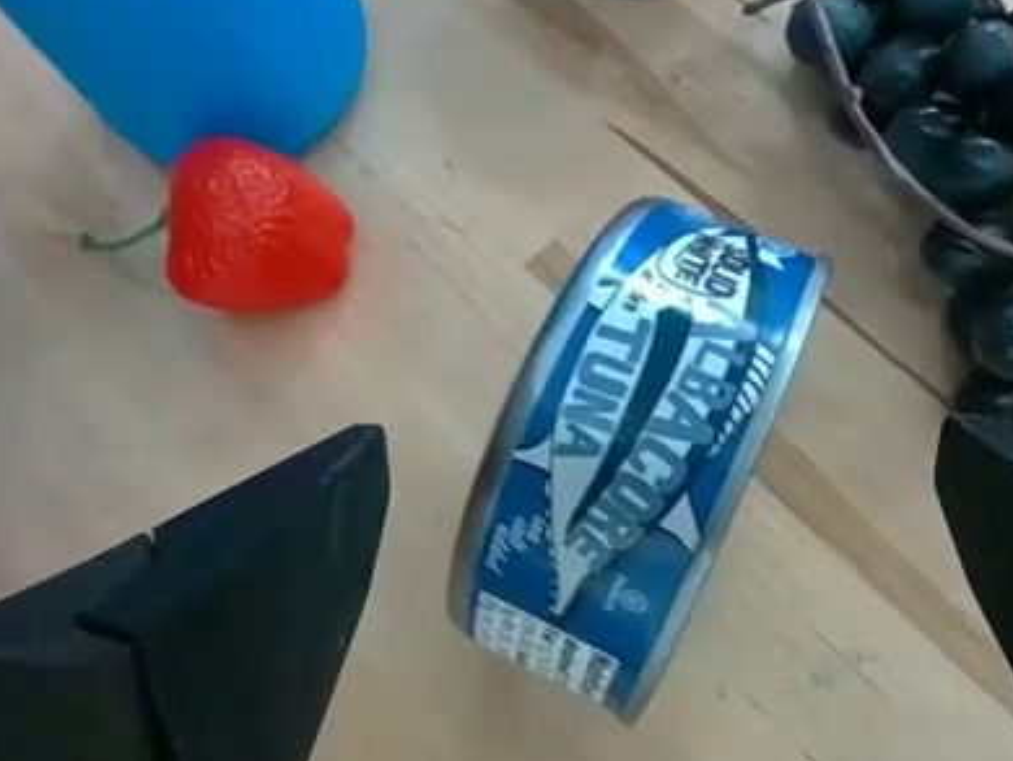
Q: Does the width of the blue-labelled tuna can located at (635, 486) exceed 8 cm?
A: no
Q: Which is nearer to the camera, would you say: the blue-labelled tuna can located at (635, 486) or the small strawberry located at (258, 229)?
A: the blue-labelled tuna can
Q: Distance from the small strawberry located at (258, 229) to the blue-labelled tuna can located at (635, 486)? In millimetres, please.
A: ~115 mm
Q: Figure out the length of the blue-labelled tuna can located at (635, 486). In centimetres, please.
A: ~7.3 cm
